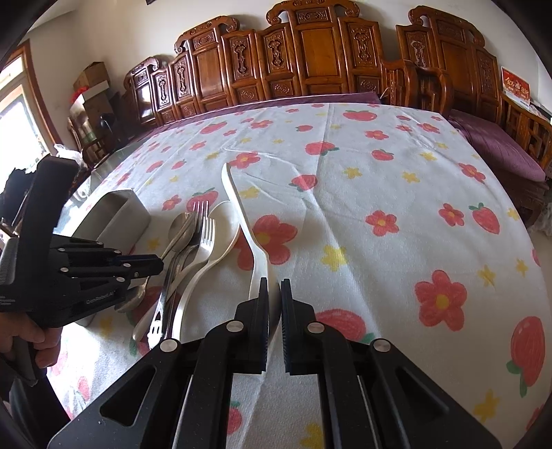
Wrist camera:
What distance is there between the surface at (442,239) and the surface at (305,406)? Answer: Roughly 19.4 cm
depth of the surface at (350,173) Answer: Roughly 25.9 cm
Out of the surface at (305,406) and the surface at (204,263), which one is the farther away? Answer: The surface at (204,263)
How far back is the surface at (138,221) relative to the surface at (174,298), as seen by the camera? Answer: Roughly 7.7 cm
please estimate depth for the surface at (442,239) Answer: Roughly 16.6 cm
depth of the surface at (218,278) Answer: Roughly 19.3 cm
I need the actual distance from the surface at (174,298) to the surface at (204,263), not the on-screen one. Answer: Roughly 4.7 cm
